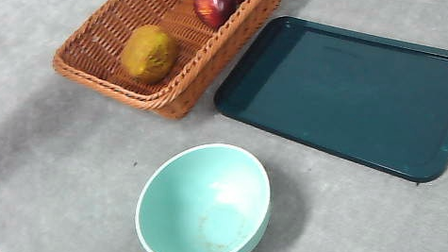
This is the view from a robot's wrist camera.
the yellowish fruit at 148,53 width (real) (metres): 0.056
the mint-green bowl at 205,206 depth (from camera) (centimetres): 42.2
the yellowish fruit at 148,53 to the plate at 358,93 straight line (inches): 9.4
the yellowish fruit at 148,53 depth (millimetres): 481
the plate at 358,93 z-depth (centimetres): 45.6
